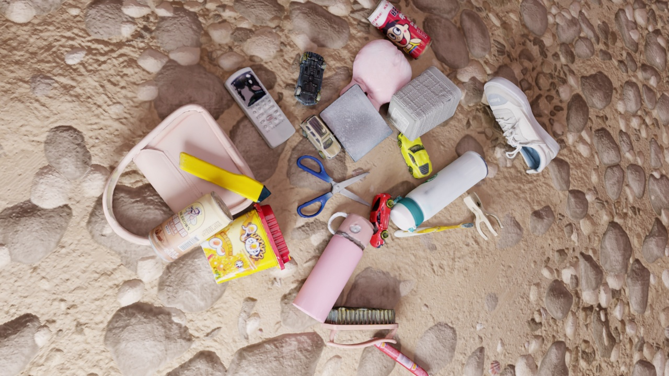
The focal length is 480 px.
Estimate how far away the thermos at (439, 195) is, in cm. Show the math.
Edges: (393, 223), (483, 159)
Actual size across the view ≈ 22.3 cm
Size in the image = √((483 - 393)² + (223 - 159)²) = 110 px
Distance = focal length × actual size / size in the image = 480 × 22.3 / 110 = 97.3 cm
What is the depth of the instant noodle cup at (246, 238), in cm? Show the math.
Edges: (208, 261), (281, 231)
Actual size across the view ≈ 13.1 cm
Size in the image = √((281 - 208)² + (261 - 231)²) = 79 px
Distance = focal length × actual size / size in the image = 480 × 13.1 / 79 = 79.6 cm
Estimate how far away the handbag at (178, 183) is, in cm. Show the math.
Edges: (111, 228), (234, 144)
Actual size across the view ≈ 24.2 cm
Size in the image = √((234 - 111)² + (228 - 144)²) = 149 px
Distance = focal length × actual size / size in the image = 480 × 24.2 / 149 = 78.0 cm
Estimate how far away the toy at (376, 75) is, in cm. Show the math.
Edges: (400, 50), (375, 108)
Actual size across the view ≈ 12.5 cm
Size in the image = √((400 - 375)² + (108 - 50)²) = 63 px
Distance = focal length × actual size / size in the image = 480 × 12.5 / 63 = 95.2 cm
